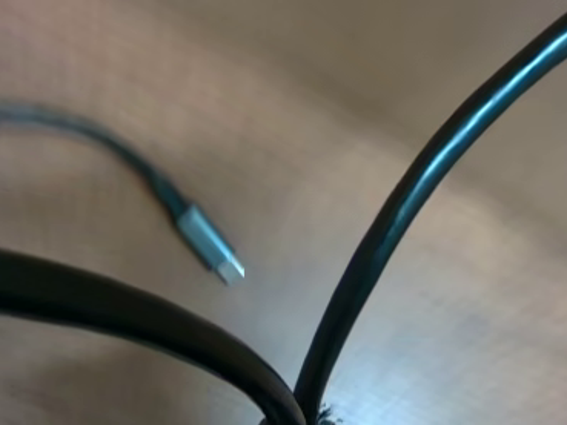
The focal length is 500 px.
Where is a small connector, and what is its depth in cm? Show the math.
Position in the image: (215, 252)
Opposite edges: (183, 213), (238, 279)
Span in pixels = sqrt((238 - 183)^2 + (279 - 213)^2) = 86 px
Physical span: about 3.1 cm
Depth = focal length * physical span / span in pixels = 500 * 3.1 / 86 = 18.0 cm
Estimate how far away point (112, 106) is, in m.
0.184
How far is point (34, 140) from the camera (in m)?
0.175
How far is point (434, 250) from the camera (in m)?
0.201
